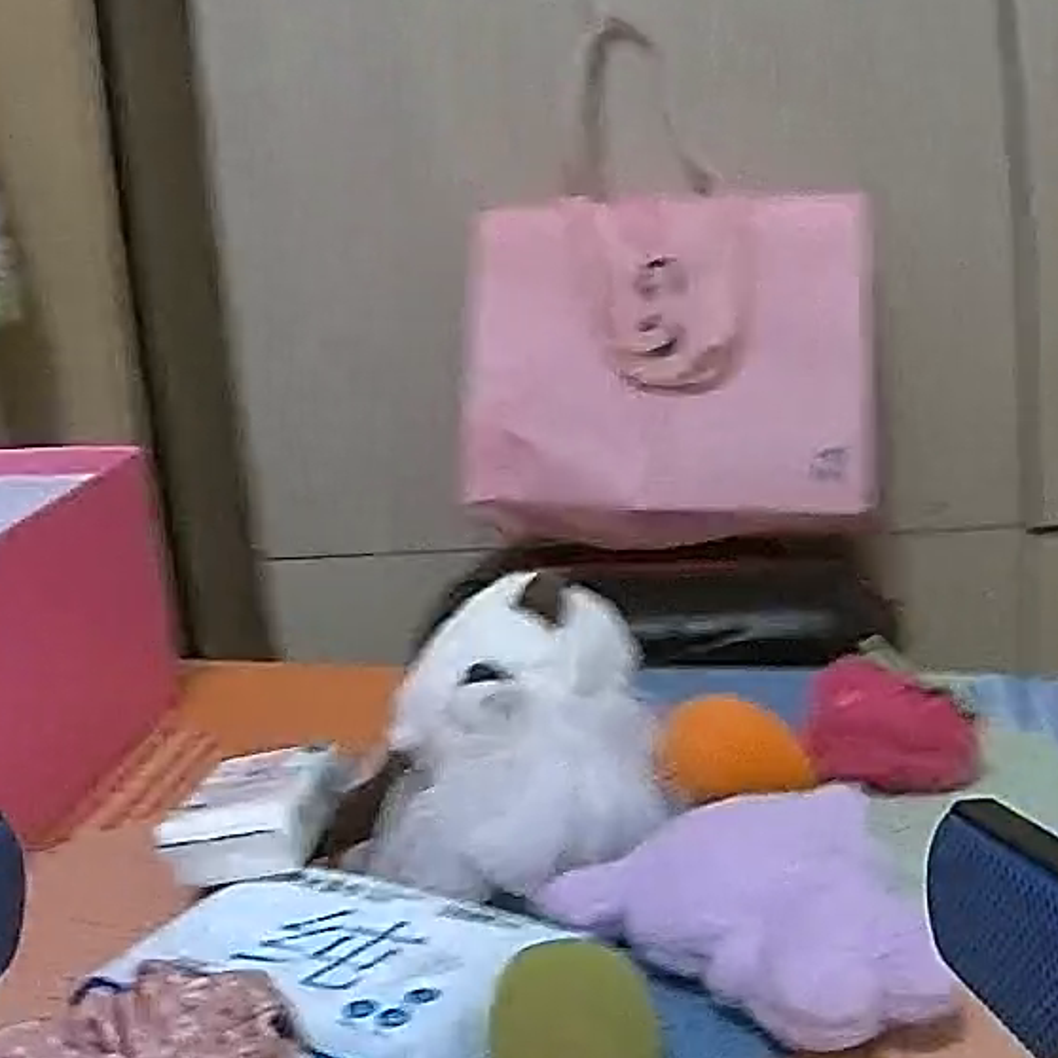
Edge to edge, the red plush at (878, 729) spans 4 centimetres.
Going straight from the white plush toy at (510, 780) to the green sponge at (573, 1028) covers 11 centimetres.
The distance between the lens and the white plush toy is 40 centimetres.
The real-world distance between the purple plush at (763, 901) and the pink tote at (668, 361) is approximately 76 centimetres.
